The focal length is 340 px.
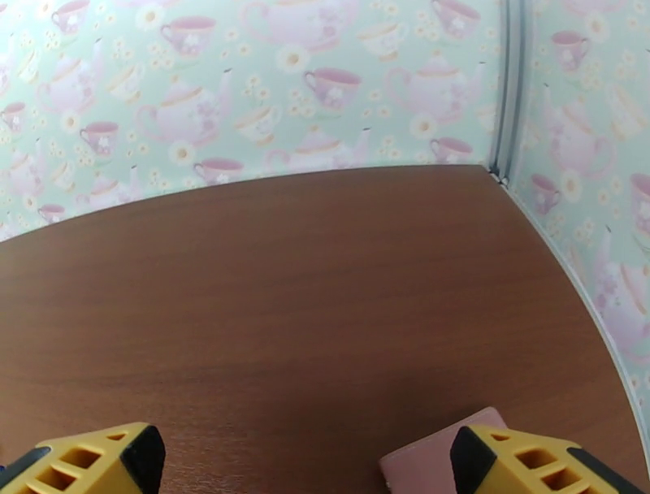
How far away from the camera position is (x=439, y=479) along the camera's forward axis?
144 millimetres

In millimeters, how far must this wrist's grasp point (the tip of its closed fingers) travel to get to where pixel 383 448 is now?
105

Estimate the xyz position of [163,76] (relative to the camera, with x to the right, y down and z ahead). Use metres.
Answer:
(-0.188, -0.242, 0.336)

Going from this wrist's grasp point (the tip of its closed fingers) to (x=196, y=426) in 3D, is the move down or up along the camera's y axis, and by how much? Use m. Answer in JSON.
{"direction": "down", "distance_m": 0.048}

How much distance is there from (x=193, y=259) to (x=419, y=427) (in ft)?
0.787

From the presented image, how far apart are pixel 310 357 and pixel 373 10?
376 mm

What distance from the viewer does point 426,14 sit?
0.300 meters

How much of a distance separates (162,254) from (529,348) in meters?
0.336

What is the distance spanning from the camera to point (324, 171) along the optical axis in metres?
0.406

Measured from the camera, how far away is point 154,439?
83 millimetres

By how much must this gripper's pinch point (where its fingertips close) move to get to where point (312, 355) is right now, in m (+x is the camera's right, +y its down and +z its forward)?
(-0.005, 0.006, 0.135)

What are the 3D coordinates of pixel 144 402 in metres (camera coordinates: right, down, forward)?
(-0.120, 0.090, 0.204)

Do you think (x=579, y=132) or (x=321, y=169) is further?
(x=321, y=169)

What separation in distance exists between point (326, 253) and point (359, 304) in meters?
0.063

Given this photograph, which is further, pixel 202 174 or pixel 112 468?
pixel 202 174

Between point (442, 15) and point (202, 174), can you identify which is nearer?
point (442, 15)

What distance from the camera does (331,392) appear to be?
0.672 ft

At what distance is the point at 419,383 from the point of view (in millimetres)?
203

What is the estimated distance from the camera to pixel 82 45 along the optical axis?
0.275m

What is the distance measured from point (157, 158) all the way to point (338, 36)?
0.284 meters

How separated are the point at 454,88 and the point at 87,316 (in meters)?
0.497

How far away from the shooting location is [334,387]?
0.678 feet

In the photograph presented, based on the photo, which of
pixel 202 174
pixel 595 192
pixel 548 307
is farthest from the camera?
pixel 202 174

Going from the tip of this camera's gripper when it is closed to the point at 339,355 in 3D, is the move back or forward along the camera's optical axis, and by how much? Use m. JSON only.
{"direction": "forward", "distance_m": 0.134}

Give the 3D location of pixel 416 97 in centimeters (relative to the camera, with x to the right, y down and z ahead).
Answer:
(12.8, -22.4, 38.1)

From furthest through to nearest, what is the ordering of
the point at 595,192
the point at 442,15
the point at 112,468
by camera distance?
the point at 442,15 → the point at 595,192 → the point at 112,468

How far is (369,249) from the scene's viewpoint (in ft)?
0.970
